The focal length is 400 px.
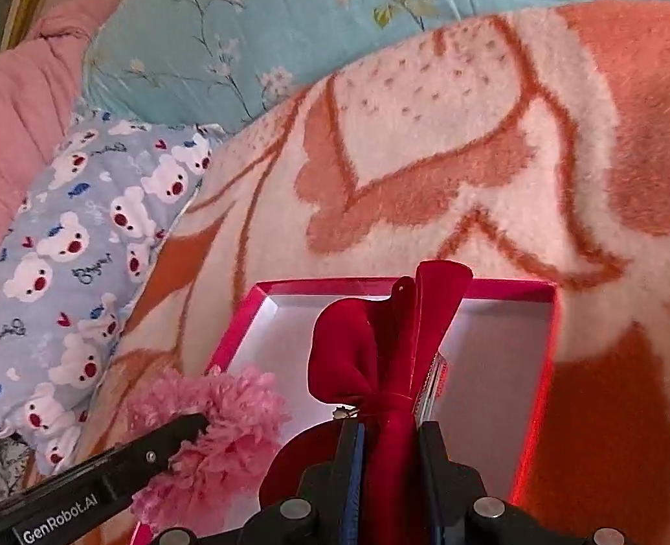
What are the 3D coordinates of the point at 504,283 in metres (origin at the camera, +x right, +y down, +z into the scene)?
(0.080, 0.004, 0.178)

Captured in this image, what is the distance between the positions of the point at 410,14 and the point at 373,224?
9.37 inches

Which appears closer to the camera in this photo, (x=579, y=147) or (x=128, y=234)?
(x=579, y=147)

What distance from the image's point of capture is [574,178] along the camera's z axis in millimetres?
224

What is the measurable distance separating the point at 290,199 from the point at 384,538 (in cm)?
33.8

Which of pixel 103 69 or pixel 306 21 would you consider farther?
pixel 103 69

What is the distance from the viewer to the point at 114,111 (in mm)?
575

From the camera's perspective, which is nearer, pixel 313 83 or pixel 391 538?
pixel 391 538

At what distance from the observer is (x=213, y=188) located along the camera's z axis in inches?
20.74

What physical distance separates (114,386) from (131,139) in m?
0.349

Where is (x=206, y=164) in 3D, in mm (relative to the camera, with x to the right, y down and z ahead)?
(-199, -168, 579)

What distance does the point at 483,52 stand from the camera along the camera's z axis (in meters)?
0.292

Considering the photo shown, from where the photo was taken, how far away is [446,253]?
0.802 feet

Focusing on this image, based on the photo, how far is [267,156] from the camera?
0.458 m

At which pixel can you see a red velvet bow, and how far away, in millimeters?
[399,377], 122 millimeters

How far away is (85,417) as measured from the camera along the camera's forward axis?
1.372 feet

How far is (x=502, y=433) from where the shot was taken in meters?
0.149

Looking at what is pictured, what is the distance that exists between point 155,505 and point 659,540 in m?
0.211
